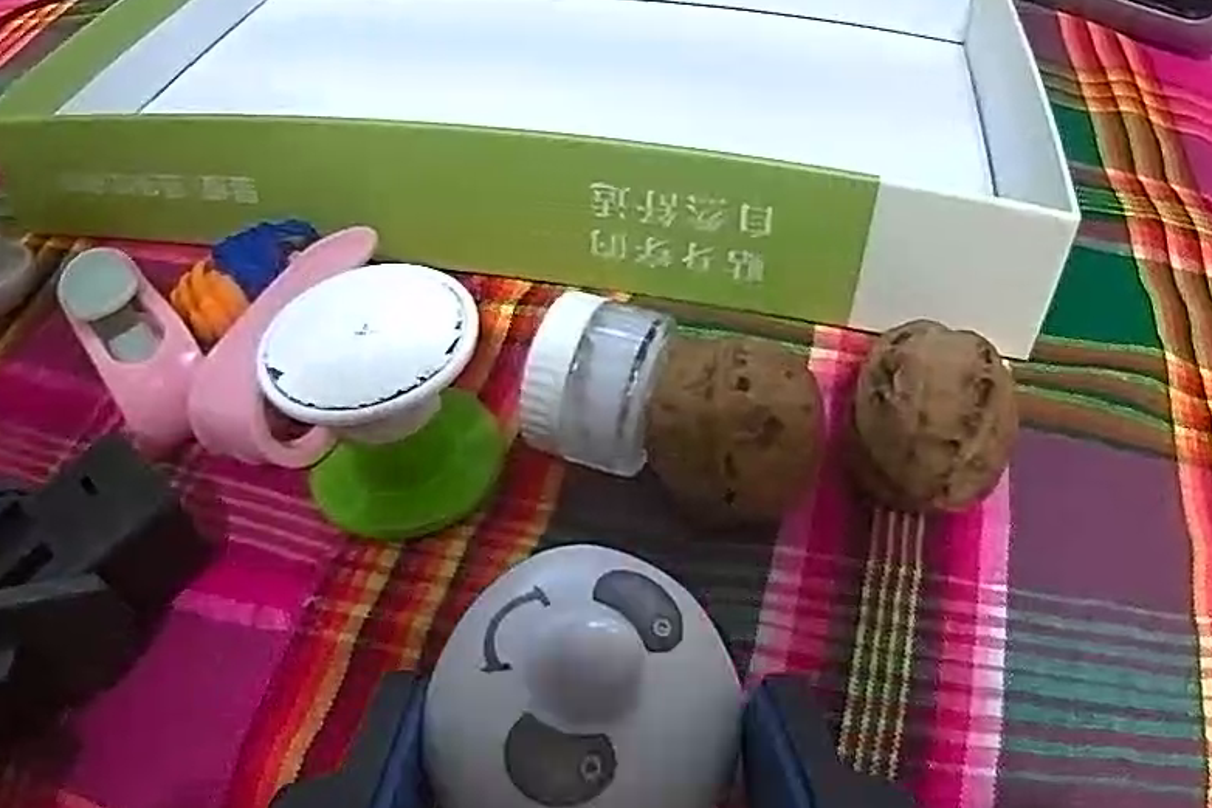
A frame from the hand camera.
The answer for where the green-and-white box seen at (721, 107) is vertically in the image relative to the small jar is up.
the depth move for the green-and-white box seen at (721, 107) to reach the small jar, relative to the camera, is closer
